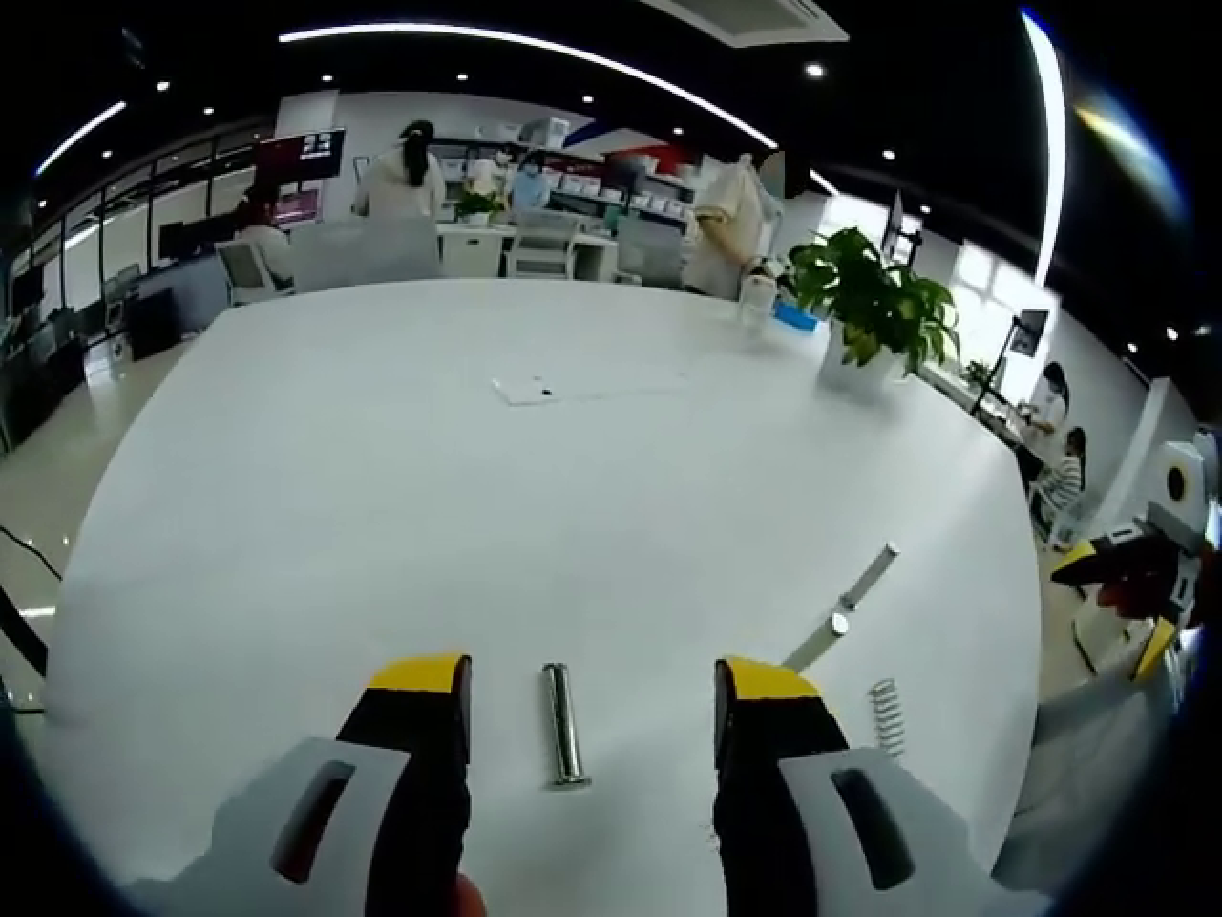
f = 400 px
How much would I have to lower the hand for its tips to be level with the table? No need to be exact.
~69 millimetres.

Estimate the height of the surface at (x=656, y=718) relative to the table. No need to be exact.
~0 millimetres.

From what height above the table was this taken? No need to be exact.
~182 millimetres.

